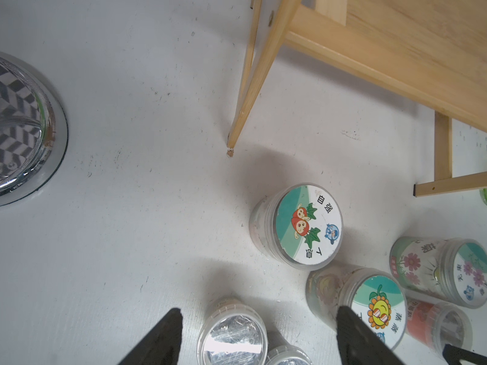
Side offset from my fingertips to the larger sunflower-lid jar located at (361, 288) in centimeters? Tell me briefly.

11.7 centimetres to the right or so.

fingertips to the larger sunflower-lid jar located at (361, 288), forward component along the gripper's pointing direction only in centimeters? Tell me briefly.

Approx. 9.1 centimetres.

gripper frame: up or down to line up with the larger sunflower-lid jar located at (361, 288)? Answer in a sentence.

Shift down.

